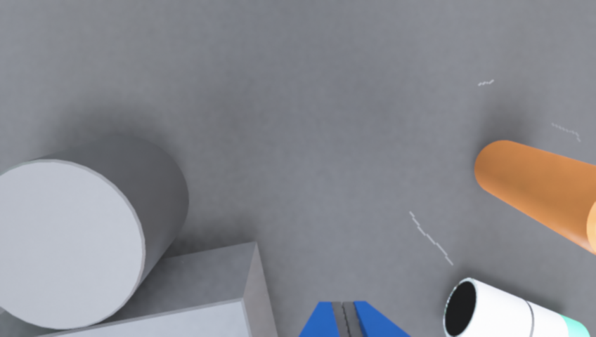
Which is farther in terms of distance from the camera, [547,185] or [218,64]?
[218,64]

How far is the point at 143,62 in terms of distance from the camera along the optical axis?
0.639 ft

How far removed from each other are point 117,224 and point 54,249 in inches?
0.80

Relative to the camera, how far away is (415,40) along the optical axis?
19.4 cm

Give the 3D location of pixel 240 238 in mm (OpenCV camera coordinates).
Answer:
(-25, 30, 208)

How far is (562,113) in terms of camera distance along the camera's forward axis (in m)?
0.199

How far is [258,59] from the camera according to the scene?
0.639 feet

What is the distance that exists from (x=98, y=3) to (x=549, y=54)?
0.585 feet

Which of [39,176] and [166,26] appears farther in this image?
[166,26]

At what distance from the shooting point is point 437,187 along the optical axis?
0.671ft

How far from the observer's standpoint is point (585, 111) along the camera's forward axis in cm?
19.9

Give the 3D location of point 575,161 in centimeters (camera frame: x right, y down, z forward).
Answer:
(8.4, -0.2, 14.9)

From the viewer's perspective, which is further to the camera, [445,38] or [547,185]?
[445,38]

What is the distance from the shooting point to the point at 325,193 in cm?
20.5

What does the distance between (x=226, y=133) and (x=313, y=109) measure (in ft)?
0.119

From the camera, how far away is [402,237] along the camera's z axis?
0.684 ft

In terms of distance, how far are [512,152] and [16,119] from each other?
0.193m
